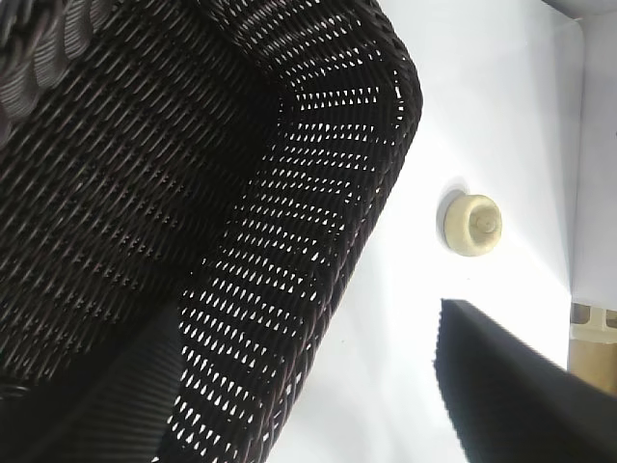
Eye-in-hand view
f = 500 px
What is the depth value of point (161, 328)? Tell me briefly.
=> I'd estimate 90 mm.
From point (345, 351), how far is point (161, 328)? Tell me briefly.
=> Straight line: 314 mm.
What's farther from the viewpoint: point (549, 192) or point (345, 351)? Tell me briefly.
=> It's point (549, 192).
